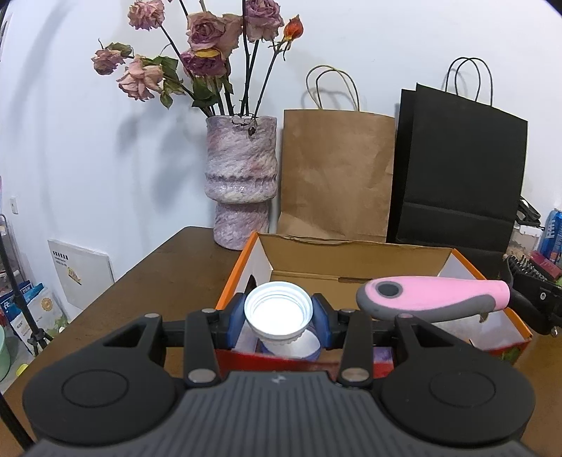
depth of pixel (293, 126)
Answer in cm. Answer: 45.8 cm
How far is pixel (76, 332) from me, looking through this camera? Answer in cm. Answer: 24.3 cm
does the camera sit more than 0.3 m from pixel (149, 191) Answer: Yep
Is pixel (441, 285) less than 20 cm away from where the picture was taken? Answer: Yep
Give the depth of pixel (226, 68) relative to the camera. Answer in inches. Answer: 12.5 in
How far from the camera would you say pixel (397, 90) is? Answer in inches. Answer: 16.6 in
